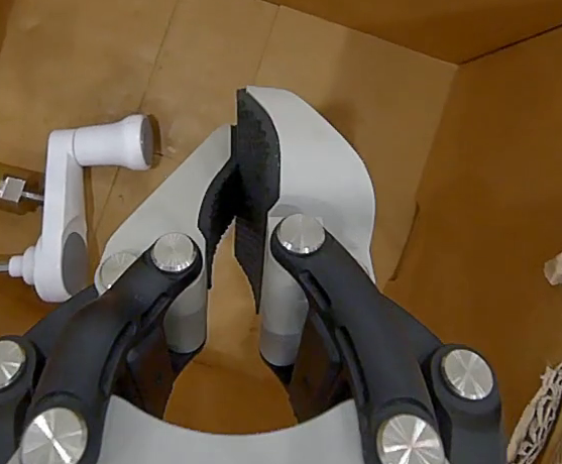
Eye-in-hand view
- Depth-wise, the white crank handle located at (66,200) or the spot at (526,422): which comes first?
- the spot at (526,422)
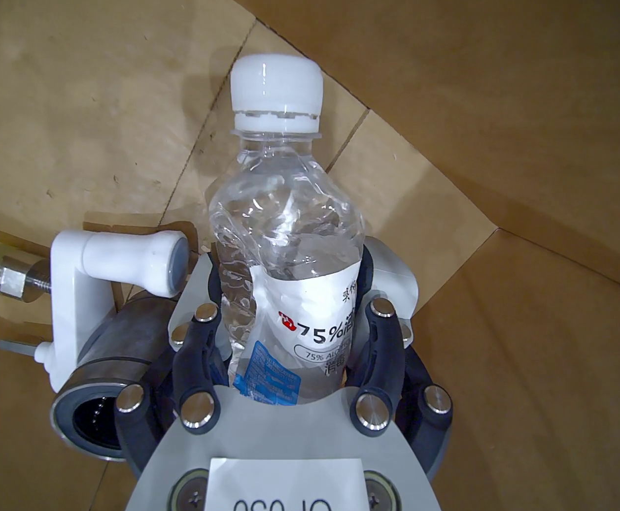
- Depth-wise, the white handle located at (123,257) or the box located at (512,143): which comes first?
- the box
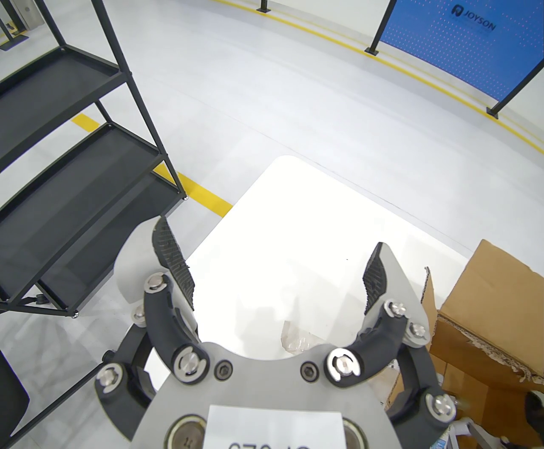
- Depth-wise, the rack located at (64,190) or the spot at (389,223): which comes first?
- the spot at (389,223)
